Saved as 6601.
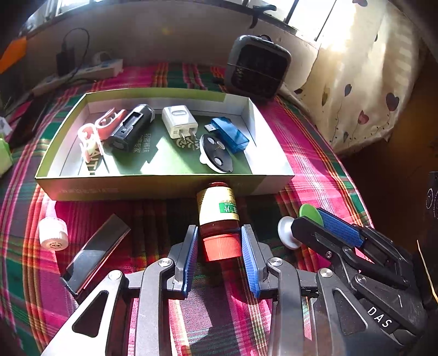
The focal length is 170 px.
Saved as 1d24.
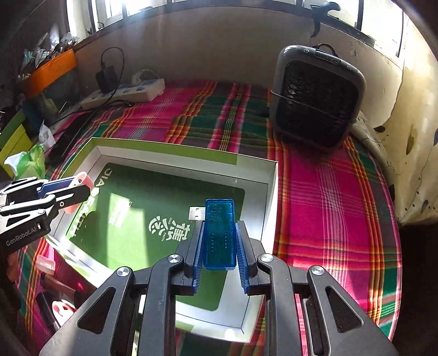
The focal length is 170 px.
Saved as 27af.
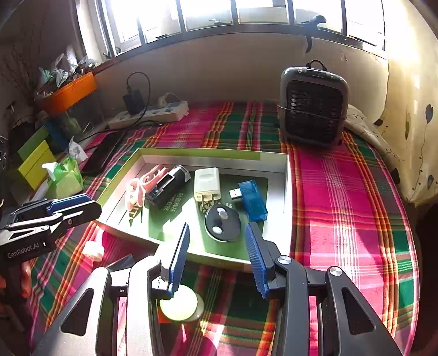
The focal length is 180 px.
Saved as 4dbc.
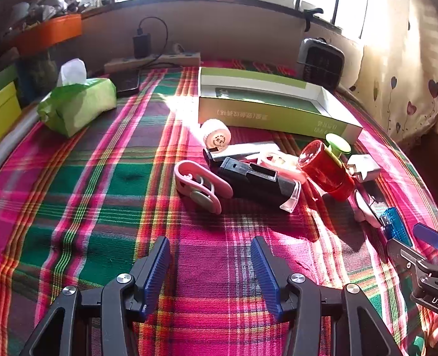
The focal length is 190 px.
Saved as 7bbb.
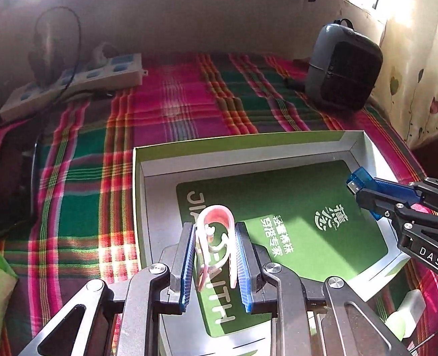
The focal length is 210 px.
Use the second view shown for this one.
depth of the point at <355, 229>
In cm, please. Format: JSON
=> {"value_cm": 13.8}
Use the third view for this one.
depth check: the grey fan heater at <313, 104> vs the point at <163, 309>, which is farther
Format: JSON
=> {"value": "grey fan heater at <313, 104>"}
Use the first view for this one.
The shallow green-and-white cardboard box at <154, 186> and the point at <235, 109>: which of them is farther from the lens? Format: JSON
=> {"value": "point at <235, 109>"}
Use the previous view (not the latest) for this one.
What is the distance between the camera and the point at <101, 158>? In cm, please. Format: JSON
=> {"value_cm": 17.2}
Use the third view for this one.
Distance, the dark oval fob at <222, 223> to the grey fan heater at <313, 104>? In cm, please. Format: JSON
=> {"value_cm": 22.1}
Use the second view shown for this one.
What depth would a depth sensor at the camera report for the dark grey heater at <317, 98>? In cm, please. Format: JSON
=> {"value_cm": 15.1}
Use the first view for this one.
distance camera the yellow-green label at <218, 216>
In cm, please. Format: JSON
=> {"value_cm": 11.1}
